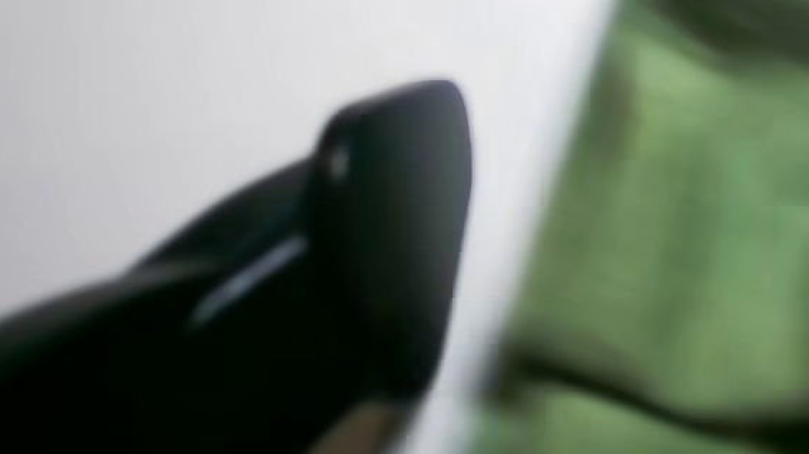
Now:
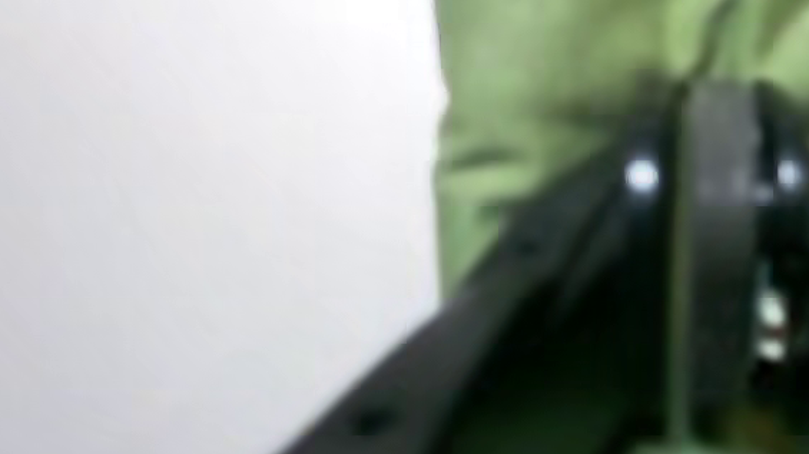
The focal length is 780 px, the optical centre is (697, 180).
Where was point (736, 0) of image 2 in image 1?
out of view
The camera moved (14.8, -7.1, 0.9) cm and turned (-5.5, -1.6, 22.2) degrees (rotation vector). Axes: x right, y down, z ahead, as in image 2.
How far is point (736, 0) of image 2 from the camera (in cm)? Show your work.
In image 1: out of view, so can't triangulate
Depth ≈ 12.0 cm
